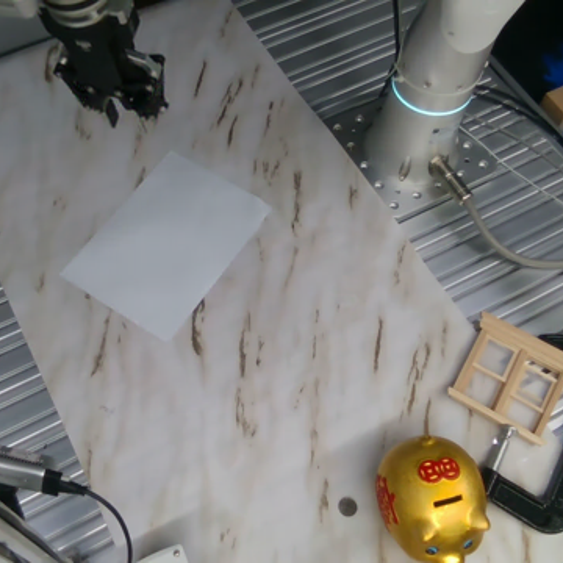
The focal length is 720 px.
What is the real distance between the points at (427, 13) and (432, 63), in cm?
6.9
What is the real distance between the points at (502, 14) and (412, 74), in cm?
15.4
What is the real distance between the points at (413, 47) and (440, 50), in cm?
4.8
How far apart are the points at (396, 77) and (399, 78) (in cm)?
1.3
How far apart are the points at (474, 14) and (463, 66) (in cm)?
9.9
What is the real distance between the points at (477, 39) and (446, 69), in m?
0.060
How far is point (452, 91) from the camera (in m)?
1.033
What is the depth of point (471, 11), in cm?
89.5
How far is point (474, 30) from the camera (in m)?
0.929
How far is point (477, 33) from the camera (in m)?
0.937
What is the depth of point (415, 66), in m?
1.022
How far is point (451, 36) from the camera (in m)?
0.943
